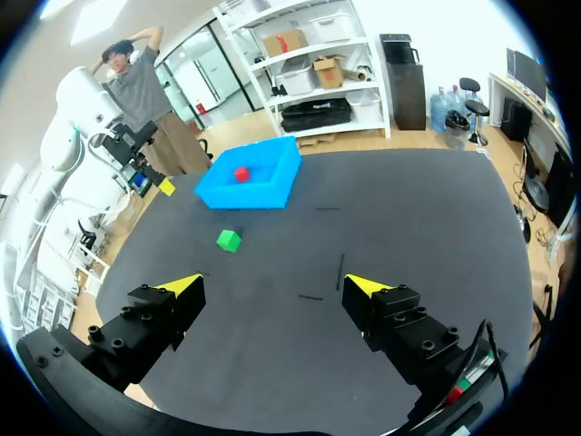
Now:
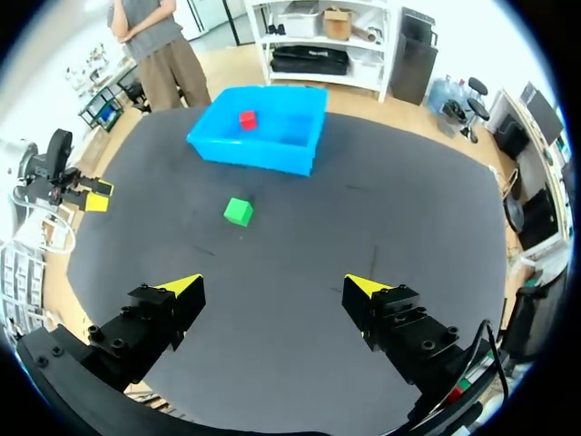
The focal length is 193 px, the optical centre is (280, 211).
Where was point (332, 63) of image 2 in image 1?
[336, 112]
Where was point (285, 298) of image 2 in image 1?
[259, 306]
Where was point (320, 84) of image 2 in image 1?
[330, 136]
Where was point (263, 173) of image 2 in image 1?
[252, 212]
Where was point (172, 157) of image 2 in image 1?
[188, 209]
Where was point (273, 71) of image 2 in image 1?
[285, 131]
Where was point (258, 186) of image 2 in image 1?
[247, 222]
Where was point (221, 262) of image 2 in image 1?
[214, 280]
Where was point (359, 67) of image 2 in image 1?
[359, 110]
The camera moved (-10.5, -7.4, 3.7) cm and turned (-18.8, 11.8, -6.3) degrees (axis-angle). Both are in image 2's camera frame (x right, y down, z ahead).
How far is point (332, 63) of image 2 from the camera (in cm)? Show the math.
Same point in image 1: (336, 112)
Lens distortion: too large to triangulate
Estimated depth ≈ 125.1 cm
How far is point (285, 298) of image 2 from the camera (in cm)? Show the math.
Same point in image 1: (259, 306)
Lens distortion: too large to triangulate
Estimated depth ≈ 24.5 cm
